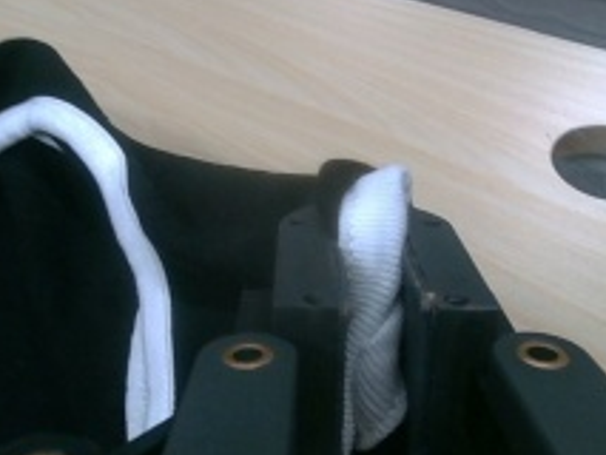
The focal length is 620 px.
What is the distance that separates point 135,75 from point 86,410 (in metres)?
0.226

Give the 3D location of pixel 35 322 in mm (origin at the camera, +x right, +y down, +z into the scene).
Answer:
(-91, 32, 210)

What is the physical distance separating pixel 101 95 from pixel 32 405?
0.206 m

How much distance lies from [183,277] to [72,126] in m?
0.062

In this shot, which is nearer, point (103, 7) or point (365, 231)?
point (365, 231)

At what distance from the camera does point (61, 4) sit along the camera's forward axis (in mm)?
432

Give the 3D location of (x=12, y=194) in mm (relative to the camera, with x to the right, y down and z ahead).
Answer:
(-97, -11, 206)

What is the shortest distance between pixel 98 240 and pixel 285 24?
231 millimetres

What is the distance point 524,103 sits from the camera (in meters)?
0.318

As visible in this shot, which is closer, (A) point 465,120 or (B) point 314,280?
(B) point 314,280

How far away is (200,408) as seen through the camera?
2.42 inches

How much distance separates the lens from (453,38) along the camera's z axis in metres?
0.363

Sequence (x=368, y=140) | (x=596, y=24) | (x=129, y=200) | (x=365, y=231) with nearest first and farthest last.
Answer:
(x=365, y=231)
(x=129, y=200)
(x=368, y=140)
(x=596, y=24)

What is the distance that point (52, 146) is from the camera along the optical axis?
20.8cm

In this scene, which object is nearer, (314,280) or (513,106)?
(314,280)

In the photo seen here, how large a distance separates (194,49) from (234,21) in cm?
3.6

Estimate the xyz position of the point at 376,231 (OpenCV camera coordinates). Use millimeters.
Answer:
(12, 1, 98)

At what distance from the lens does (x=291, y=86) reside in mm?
345

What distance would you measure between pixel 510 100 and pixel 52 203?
0.757 feet

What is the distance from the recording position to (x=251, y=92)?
344 millimetres

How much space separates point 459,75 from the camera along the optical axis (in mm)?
338

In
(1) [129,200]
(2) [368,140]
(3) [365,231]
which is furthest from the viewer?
(2) [368,140]

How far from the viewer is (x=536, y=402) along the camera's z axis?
0.206ft
